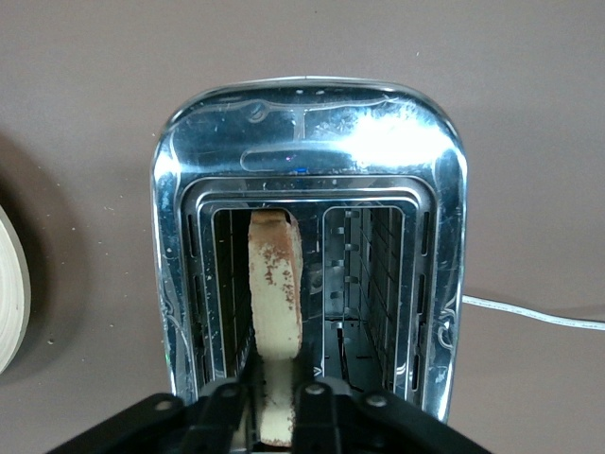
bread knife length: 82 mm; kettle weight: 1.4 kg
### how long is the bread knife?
the bread knife is 82 mm long.

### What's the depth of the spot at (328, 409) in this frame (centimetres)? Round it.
11 cm

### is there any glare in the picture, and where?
yes, on the top right of the toaster

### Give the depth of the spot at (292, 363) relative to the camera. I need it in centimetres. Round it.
15 cm

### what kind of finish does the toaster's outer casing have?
shiny, reflective metal

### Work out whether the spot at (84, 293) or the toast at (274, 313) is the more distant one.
the spot at (84, 293)

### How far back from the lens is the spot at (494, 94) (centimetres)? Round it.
32 cm

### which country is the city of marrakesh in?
morocco

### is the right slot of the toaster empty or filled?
empty

